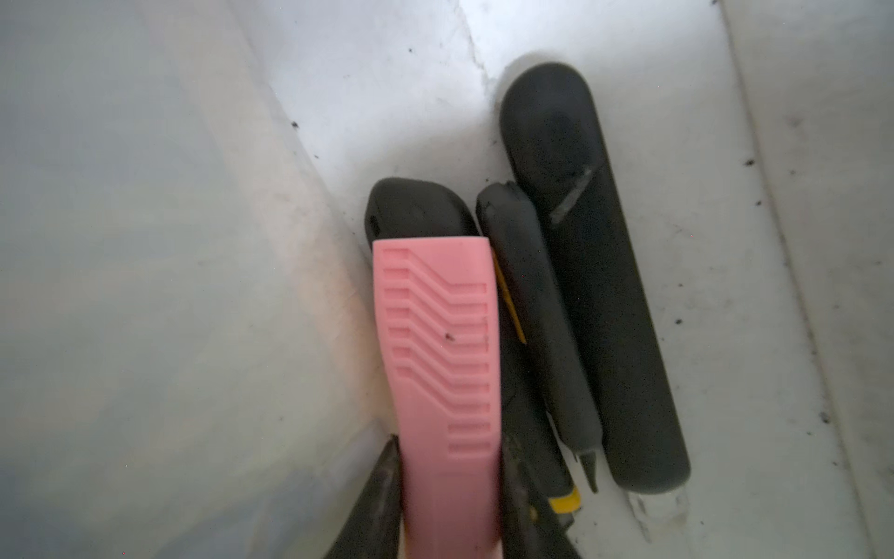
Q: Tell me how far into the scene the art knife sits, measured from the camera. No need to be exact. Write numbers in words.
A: eleven centimetres
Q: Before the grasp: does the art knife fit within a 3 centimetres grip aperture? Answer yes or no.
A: yes
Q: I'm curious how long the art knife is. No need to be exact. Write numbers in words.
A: ten centimetres
